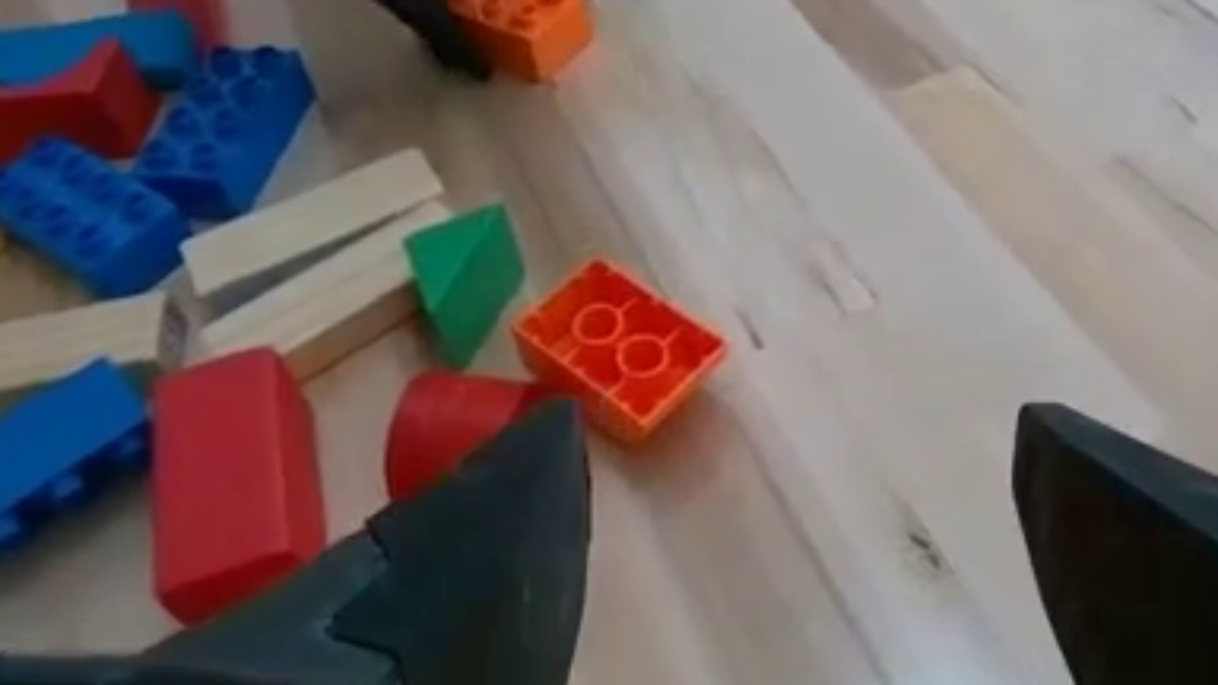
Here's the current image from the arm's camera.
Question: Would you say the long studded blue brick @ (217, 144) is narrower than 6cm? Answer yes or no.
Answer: Yes

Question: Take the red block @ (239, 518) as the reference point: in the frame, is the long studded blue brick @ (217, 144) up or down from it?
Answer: Up

